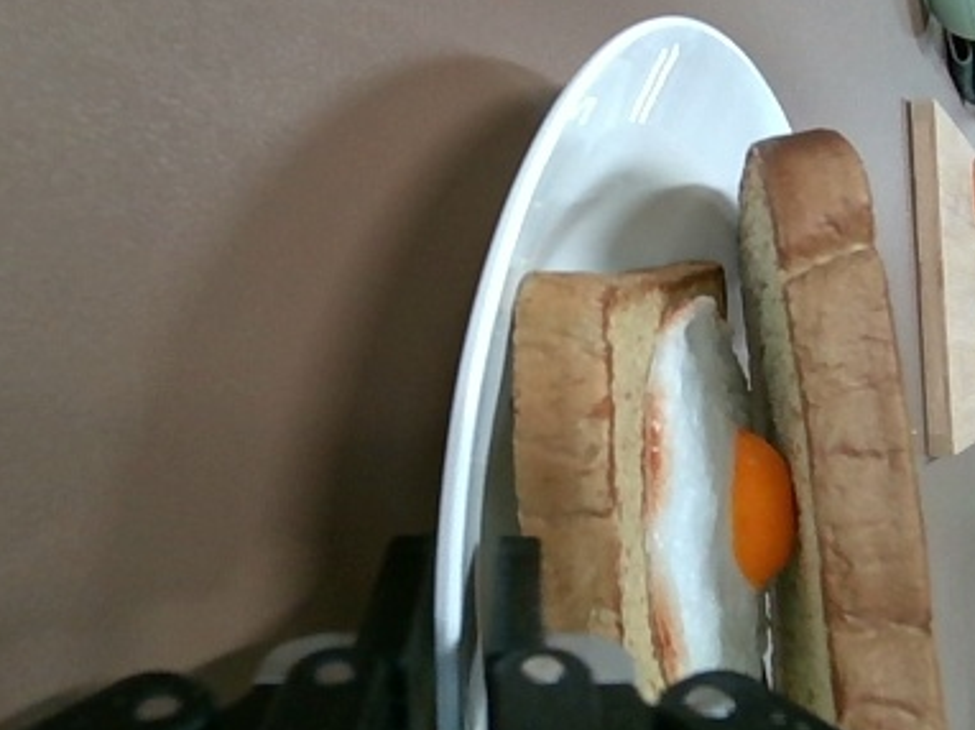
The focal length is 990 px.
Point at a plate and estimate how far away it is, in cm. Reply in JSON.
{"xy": [631, 172], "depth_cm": 23.3}
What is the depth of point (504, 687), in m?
0.114
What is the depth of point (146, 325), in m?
0.134
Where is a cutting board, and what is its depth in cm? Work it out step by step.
Pixel: (955, 287)
Endpoints: (946, 113), (968, 445)
Size in pixels = sqrt((968 - 946)^2 + (445 - 113)^2) = 333 px
Actual size ≈ 23.9 cm
Depth = focal length * actual size / size in pixels = 990 * 23.9 / 333 = 71.1 cm
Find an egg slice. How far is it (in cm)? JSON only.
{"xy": [715, 483], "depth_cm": 20.1}
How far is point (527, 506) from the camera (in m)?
0.170
